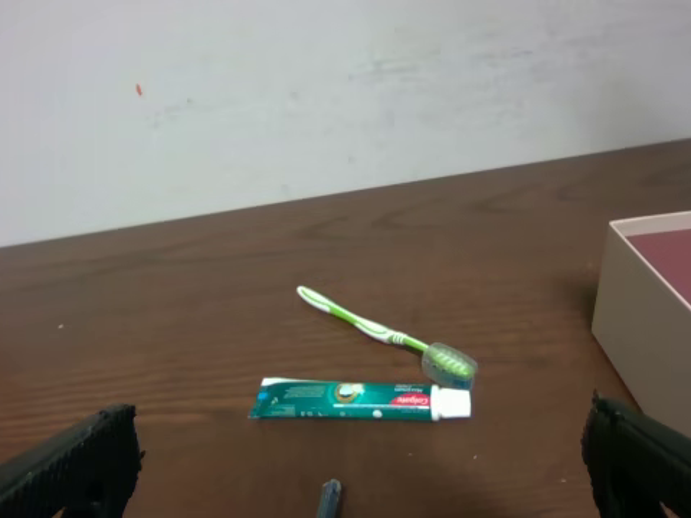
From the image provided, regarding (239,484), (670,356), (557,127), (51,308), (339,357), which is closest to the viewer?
(670,356)

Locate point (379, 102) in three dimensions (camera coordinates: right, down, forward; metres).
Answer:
(0.041, -0.188, 0.562)

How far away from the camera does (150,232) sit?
1.980ft

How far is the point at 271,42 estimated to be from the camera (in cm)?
52.1

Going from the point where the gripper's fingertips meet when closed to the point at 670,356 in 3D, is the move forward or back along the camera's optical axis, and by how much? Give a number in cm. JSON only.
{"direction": "forward", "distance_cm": 14.1}

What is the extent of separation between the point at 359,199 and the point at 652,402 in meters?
0.404

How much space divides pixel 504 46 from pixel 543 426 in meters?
0.437

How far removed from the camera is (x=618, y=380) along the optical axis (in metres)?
0.299

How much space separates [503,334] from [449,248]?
0.135 metres

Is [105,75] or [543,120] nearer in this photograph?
[105,75]

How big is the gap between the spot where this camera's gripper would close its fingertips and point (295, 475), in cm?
20.6

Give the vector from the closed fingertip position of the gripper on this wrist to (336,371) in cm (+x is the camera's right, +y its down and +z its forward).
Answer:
(-0.7, 4.9, 25.0)

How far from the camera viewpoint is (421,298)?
403 mm

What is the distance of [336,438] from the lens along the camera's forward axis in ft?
0.965

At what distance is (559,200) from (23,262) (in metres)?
0.647

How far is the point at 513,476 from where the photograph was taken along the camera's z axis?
0.255 m

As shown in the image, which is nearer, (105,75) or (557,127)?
(105,75)

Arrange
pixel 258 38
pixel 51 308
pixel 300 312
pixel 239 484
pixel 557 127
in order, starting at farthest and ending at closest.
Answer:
pixel 557 127
pixel 258 38
pixel 51 308
pixel 300 312
pixel 239 484

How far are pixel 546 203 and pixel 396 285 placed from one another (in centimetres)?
21.6

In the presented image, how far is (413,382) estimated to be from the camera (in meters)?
0.323

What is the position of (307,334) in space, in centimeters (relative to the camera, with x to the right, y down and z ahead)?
(-3.1, 6.2, 38.5)

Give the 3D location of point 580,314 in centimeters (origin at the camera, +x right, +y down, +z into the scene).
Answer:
(18.2, 4.3, 35.7)

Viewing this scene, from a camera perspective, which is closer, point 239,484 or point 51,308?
point 239,484

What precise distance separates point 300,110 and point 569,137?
34.6 centimetres

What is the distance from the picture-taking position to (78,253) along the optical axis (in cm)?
58.1

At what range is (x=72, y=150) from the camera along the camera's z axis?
1.877 ft

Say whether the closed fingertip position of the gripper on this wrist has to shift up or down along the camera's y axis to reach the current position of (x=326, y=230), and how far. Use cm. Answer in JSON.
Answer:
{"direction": "up", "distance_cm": 6.6}
